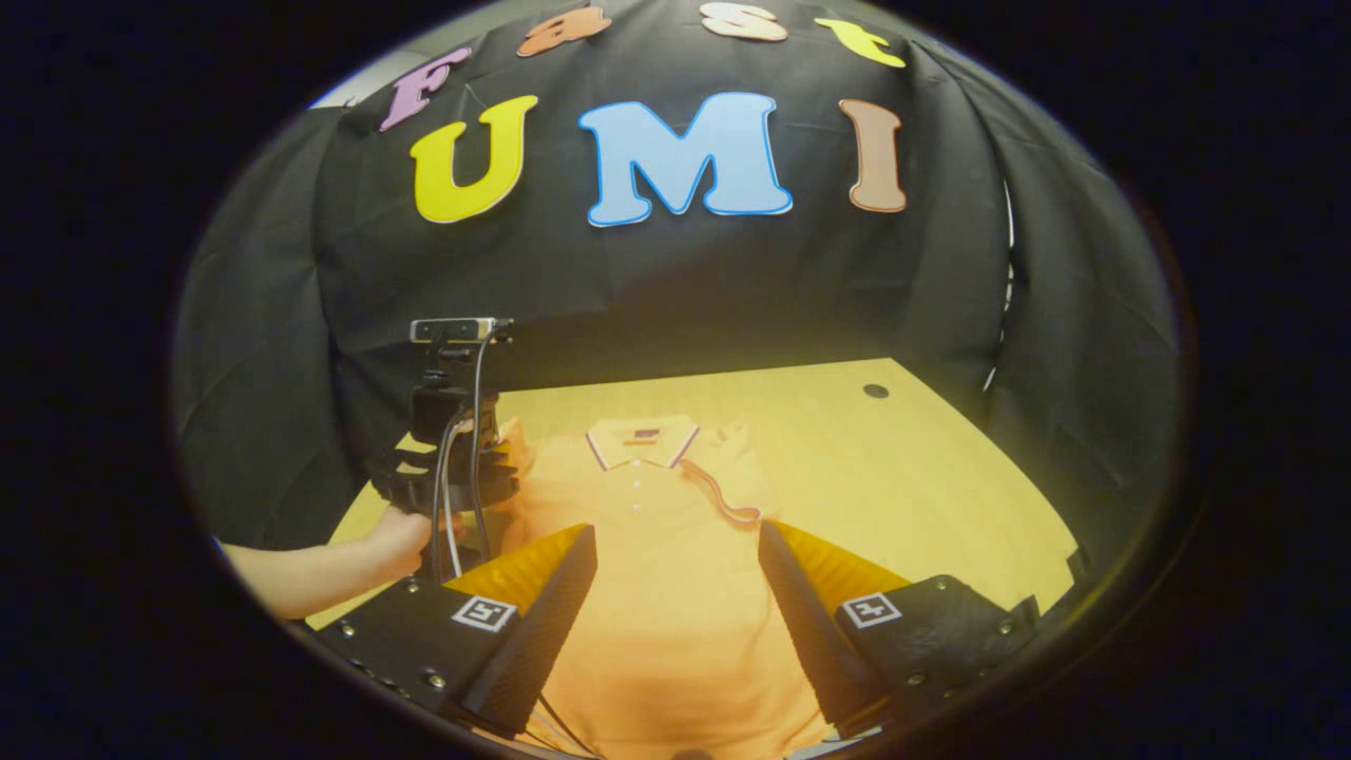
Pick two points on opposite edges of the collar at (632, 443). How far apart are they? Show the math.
Real size ≈ 15.3 cm
Endpoints: (591, 446), (693, 440)
Size in pixels = √((693 - 591)² + (446 - 440)²) = 102 px
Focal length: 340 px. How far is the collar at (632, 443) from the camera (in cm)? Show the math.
Depth = focal length × real size / size in pixels = 340 × 15.3 / 102 = 51.0 cm
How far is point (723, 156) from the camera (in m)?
0.43
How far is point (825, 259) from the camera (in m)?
0.55
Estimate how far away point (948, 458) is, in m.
0.39
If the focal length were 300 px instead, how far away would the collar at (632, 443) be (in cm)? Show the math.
Depth = focal length × real size / size in pixels = 300 × 15.3 / 102 = 45.0 cm
